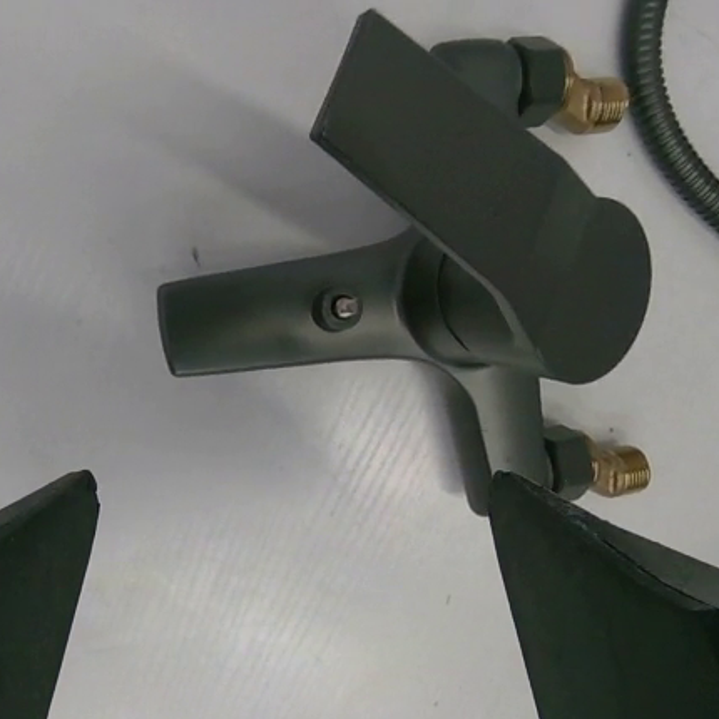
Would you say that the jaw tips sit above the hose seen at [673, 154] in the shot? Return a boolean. false
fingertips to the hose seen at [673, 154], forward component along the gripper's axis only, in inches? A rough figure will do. 6 inches
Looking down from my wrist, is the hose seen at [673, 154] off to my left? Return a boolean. false
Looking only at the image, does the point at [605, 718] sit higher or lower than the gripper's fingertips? lower
